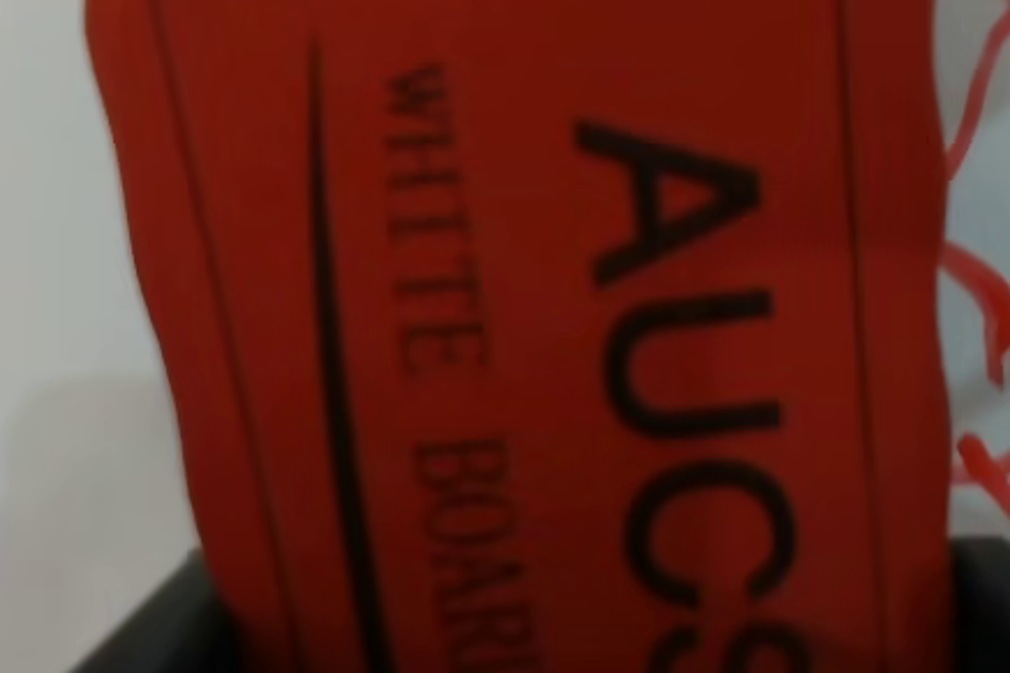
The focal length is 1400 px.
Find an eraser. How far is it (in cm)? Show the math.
Pixel: (535, 324)
Endpoints: (154, 331), (935, 296)
Size in the image = √((935 - 154)² + (331 - 296)²) = 782 px
True size ≈ 5.5 cm
Depth = focal length · true size / size in the image = 1400 · 5.5 / 782 = 9.8 cm
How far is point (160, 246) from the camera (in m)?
0.097
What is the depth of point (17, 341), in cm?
18.8
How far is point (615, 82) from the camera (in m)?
0.095
